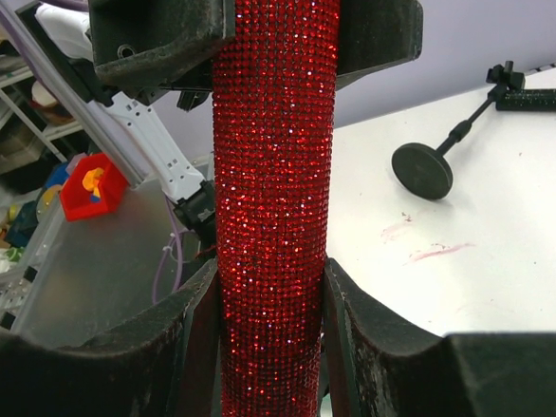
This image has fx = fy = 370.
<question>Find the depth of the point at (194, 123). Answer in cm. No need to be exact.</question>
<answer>91 cm</answer>
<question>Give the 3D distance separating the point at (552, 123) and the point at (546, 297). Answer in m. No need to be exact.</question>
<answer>0.36 m</answer>
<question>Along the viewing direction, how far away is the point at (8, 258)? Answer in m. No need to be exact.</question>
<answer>1.91 m</answer>
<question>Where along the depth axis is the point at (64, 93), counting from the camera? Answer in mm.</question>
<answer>786 mm</answer>
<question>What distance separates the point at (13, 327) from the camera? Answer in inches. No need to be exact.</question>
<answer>31 in</answer>
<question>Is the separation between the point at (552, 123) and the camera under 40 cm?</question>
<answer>No</answer>
